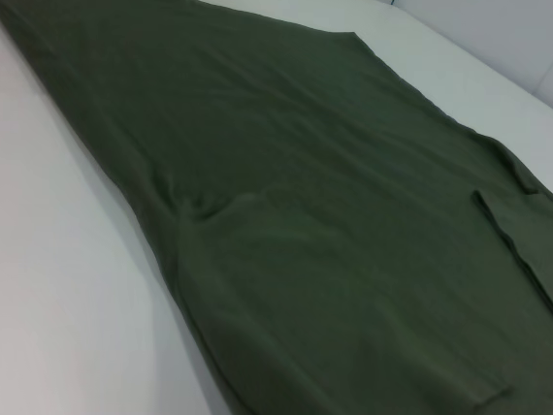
<question>Depth reading at point [288, 197]?
A. 948 mm
B. 621 mm
C. 407 mm</question>
<answer>C.</answer>
<question>Depth reading at point [234, 92]?
A. 248 mm
B. 526 mm</question>
<answer>B.</answer>
<question>Depth reading at point [476, 129]?
A. 3130 mm
B. 729 mm
C. 1185 mm
D. 1926 mm</question>
<answer>B.</answer>
<question>Depth reading at point [256, 332]?
A. 275 mm
B. 152 mm</question>
<answer>A.</answer>
<question>Depth reading at point [472, 300]?
A. 662 mm
B. 385 mm
C. 131 mm
D. 224 mm</question>
<answer>B.</answer>
<question>Depth reading at point [287, 35]?
A. 748 mm
B. 1644 mm</question>
<answer>A.</answer>
<question>Taking depth into account, what's the distance between point [288, 197] and point [472, 300]?
A. 297 mm
B. 137 mm
C. 643 mm</question>
<answer>B.</answer>
